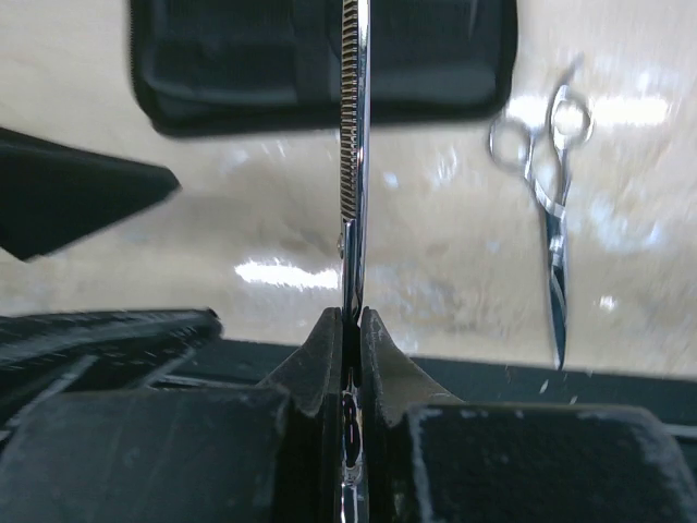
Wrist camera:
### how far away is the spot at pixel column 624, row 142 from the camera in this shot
Close to 22.7 centimetres.

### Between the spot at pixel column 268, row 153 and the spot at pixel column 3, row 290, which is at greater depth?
The spot at pixel column 3, row 290 is more distant.

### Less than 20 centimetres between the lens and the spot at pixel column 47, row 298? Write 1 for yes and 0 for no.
0

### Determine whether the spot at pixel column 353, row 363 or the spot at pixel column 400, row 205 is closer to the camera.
The spot at pixel column 353, row 363 is the nearer one.

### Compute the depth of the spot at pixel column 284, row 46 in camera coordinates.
The depth is 24.2 centimetres.

